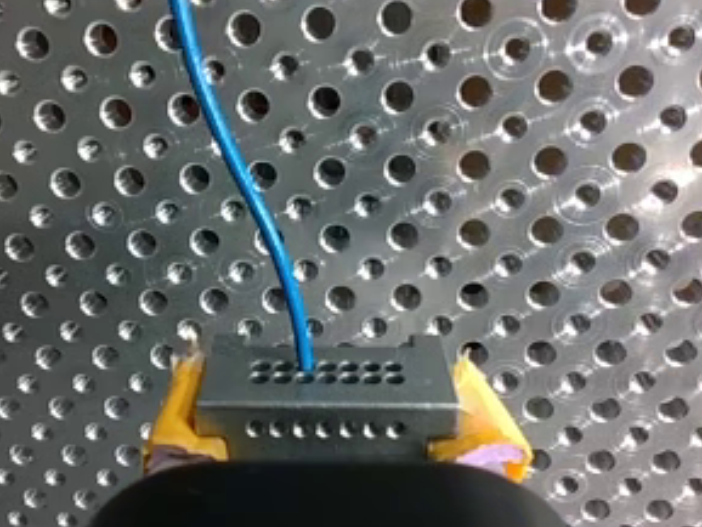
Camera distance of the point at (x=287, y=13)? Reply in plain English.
Looks like 194 mm.
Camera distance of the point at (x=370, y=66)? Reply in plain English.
Looks like 199 mm.
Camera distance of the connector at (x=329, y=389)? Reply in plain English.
Looks like 110 mm.
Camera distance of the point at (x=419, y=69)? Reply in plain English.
Looks like 197 mm.
